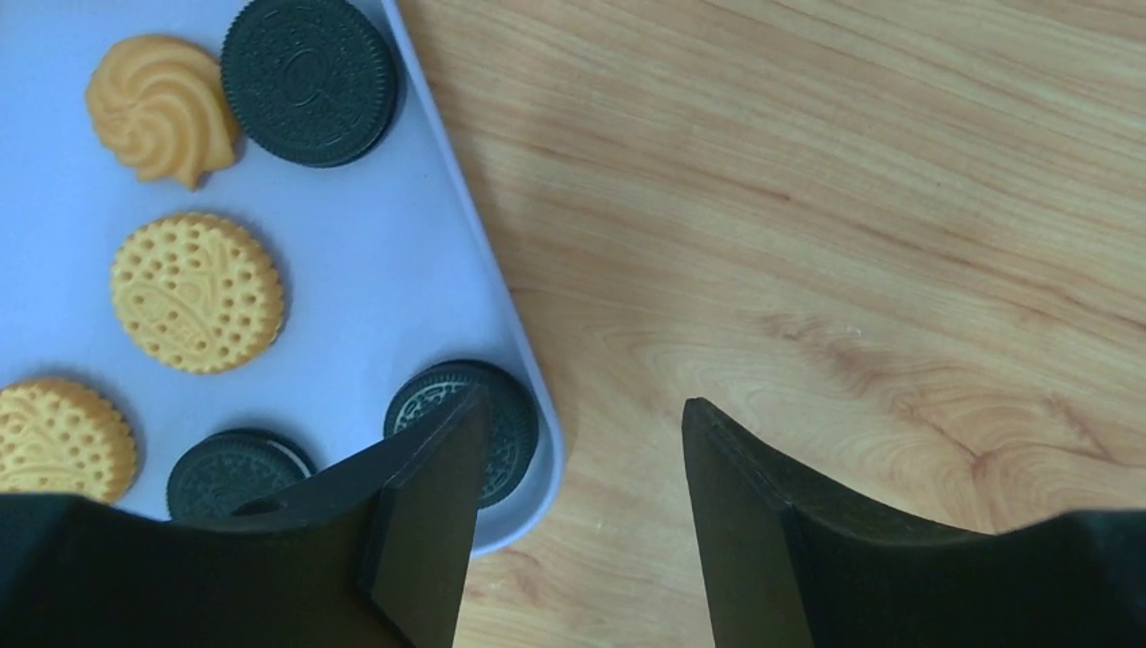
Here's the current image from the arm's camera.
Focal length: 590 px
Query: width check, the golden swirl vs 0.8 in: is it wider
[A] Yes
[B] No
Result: A
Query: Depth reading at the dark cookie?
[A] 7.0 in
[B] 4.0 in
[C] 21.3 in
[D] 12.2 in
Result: A
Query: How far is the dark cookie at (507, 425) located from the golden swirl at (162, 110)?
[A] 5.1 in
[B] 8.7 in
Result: A
